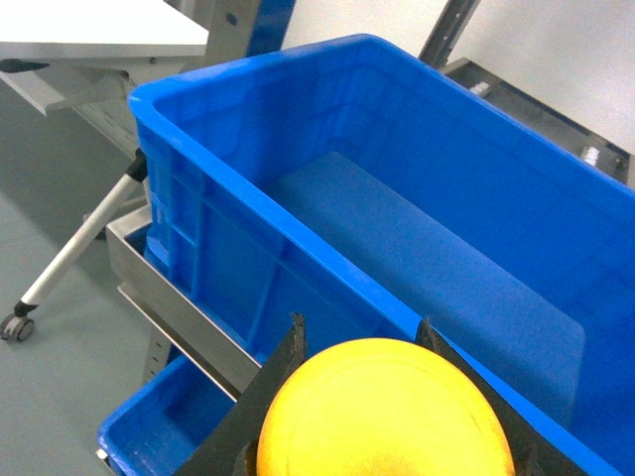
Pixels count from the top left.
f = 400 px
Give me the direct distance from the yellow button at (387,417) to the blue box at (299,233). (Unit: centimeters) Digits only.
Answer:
16.0
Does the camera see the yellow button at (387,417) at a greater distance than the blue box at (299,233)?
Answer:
Nope
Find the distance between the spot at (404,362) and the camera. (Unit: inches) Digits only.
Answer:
2.7
